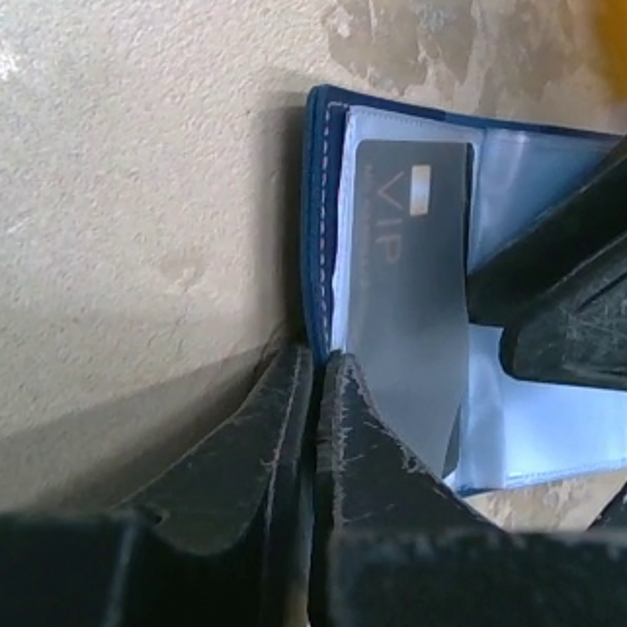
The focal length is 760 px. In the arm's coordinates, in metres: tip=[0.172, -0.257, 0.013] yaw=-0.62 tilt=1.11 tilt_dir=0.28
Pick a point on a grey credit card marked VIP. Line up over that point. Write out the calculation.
Grey credit card marked VIP: at (411, 198)
Where the gripper would land: (292, 363)
Error right in the picture ≈ 0.029 m
Error up in the picture ≈ 0.033 m
Picture right, in the arm's axes = (cos(yaw), sin(yaw)) = (cos(-0.62), sin(-0.62)) = (0.814, -0.581)
Picture up, in the arm's axes = (-sin(yaw), cos(yaw)) = (0.581, 0.814)
Move = error right * picture right + error up * picture up = 0.029 * (0.814, -0.581) + 0.033 * (0.581, 0.814) = (0.043, 0.010) m
New position = tip + move = (0.172, -0.257) + (0.043, 0.010) = (0.215, -0.247) m
Length of the move = sqrt(0.043^2 + 0.010^2) = 0.044 m
Already lined up (within 0.02 m)? 0.044 >= 0.02, so no
